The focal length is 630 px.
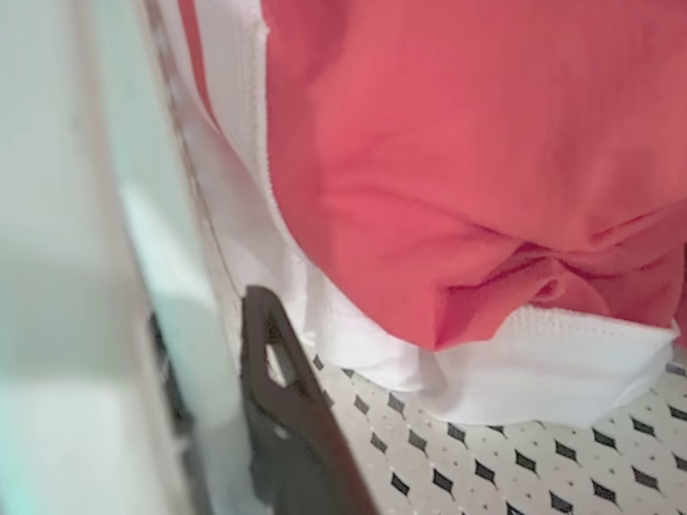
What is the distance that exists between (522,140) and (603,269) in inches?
2.24

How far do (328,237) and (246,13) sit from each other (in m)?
0.052

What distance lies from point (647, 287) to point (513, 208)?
0.223 feet

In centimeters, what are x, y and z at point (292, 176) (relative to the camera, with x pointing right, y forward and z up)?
(-1.0, 12.4, 1.6)

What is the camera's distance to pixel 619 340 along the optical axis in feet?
0.626

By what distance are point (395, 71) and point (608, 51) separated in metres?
0.047

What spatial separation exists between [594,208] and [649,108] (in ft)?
0.081

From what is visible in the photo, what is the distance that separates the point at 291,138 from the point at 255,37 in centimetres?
2.1

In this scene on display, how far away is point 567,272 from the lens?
0.597 feet

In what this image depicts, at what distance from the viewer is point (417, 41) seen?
12.7 cm

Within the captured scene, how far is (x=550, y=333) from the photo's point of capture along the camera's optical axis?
0.186m

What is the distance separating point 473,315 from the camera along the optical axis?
17.5 centimetres

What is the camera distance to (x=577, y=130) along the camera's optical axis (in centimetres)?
14.7

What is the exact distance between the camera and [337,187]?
5.38 inches

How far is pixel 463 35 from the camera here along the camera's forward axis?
0.131m

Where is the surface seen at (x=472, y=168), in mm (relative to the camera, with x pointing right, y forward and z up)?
(28, 144, 20)

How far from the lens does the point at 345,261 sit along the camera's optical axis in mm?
146

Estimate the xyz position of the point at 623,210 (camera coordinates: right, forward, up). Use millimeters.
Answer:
(64, 158, 11)
